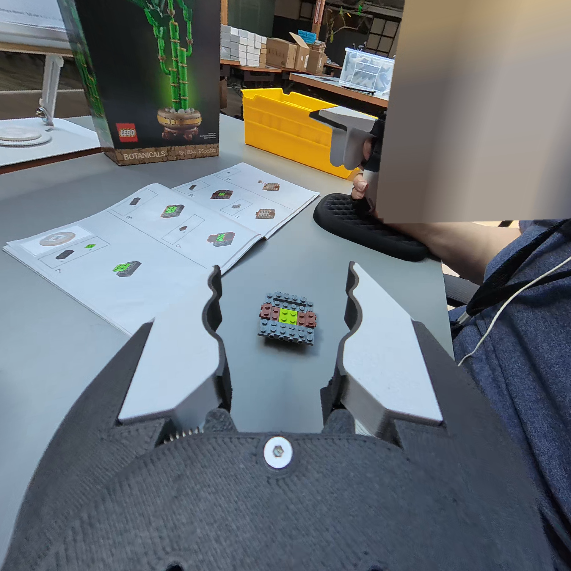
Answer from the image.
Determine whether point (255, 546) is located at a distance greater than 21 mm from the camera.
yes

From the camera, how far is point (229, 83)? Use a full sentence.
From where the picture was taken, point (229, 83) is about 3954 mm away.

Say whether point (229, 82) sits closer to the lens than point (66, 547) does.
no

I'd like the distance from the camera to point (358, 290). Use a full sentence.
In camera coordinates, point (358, 290) has a depth of 106 mm.

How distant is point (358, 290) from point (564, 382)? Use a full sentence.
In the real scene, point (564, 382) and point (358, 290) are separated by 187 mm, point to point.

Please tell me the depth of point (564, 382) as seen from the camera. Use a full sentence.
The z-distance from the camera to point (564, 382) is 168 mm.

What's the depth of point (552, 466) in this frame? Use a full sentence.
The camera's distance to point (552, 466) comes out to 149 mm.

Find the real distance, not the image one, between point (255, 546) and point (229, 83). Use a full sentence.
The estimated distance from point (229, 83) to point (255, 546) is 5249 mm.

